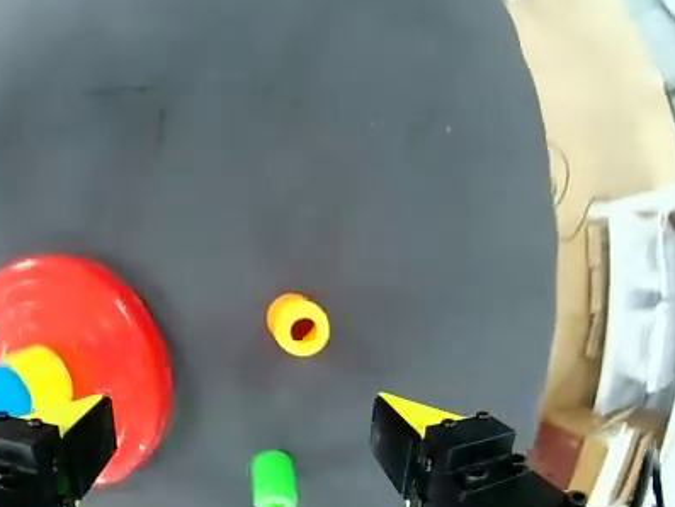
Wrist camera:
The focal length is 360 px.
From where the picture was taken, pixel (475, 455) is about 3 inches away.
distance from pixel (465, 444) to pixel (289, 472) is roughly 7 inches
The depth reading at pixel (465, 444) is 3 inches.
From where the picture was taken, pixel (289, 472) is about 8 inches away.
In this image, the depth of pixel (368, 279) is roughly 9 inches.
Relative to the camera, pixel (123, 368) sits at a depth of 7 inches.
